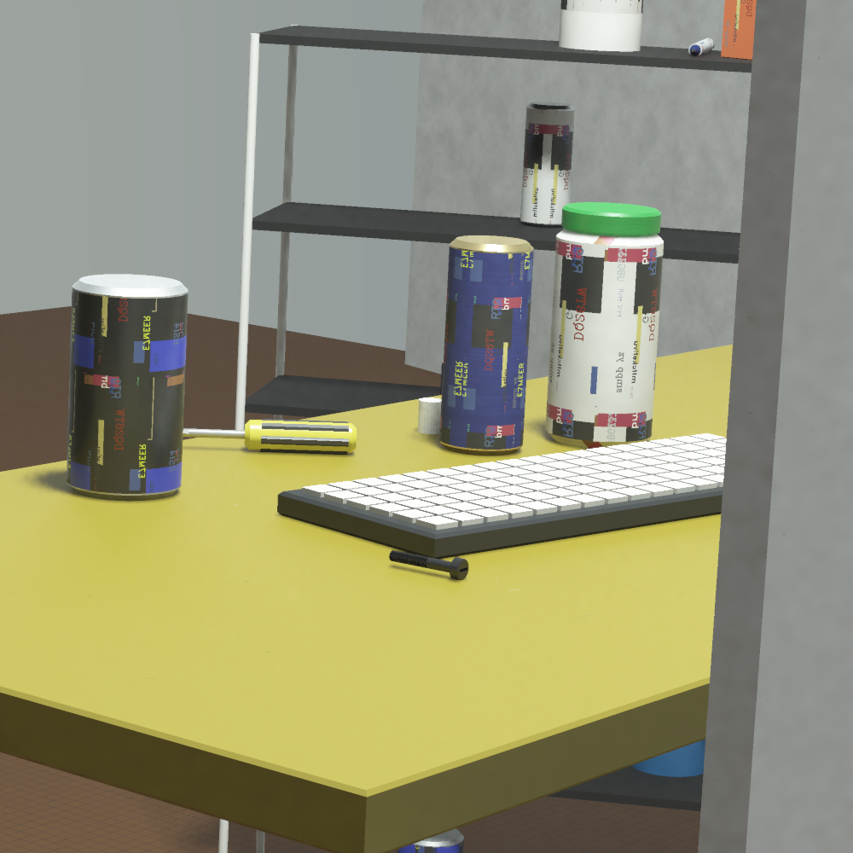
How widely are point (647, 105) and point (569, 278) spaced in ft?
15.345

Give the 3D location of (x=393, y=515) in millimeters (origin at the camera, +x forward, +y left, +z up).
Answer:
(1665, 18, -49)

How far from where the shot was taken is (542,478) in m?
1.779

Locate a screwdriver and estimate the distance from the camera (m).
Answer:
(289, 436), 1.895 m

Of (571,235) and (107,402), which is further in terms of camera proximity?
(571,235)

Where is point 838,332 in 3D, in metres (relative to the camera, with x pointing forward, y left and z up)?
(1.098, -0.148, 0.034)

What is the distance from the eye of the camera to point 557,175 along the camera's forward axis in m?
3.340

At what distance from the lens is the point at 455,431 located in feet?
6.314

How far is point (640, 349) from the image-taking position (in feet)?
6.423

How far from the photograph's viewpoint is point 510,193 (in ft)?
22.948

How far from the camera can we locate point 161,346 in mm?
1727

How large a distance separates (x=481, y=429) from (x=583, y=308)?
0.106 metres

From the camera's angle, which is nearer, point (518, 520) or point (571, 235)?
point (518, 520)

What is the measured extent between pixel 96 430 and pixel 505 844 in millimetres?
2155

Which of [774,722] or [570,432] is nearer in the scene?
[774,722]

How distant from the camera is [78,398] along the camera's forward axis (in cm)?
173.7

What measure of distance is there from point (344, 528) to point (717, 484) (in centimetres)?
24.6

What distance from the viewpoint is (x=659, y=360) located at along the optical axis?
233.8 centimetres
